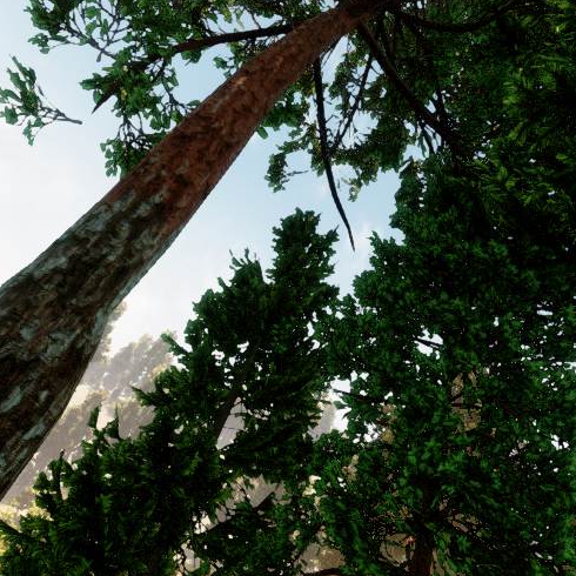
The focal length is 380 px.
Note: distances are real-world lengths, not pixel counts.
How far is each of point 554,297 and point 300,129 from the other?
20571 millimetres

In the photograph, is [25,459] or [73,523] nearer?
[25,459]

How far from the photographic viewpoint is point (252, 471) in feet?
34.5

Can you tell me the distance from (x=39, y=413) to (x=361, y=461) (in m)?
7.40

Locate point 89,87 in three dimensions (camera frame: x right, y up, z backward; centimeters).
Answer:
(-770, 787, -1576)

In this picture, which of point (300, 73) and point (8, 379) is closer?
point (8, 379)

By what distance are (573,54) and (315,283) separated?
397 inches

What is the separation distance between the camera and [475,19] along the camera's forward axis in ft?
55.5

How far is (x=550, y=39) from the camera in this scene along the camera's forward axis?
15.2 meters

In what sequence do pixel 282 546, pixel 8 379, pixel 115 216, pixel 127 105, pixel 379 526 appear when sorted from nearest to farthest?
1. pixel 8 379
2. pixel 115 216
3. pixel 379 526
4. pixel 282 546
5. pixel 127 105

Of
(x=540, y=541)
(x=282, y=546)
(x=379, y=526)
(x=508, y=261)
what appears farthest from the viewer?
(x=508, y=261)

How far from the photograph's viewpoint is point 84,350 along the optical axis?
454 cm

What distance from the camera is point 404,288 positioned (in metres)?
11.9

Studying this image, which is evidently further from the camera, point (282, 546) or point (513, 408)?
point (513, 408)

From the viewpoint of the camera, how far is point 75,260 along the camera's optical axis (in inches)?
188

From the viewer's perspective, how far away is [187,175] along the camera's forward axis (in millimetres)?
6429

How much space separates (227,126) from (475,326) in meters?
8.12

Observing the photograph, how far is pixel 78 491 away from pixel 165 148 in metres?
7.18

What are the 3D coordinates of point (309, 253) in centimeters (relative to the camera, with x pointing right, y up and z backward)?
(92, 135, -1483)

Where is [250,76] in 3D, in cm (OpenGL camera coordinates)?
(-82, 492, -902)

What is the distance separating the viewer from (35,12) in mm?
13675

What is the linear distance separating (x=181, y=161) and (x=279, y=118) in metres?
11.6

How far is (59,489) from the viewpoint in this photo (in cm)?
853
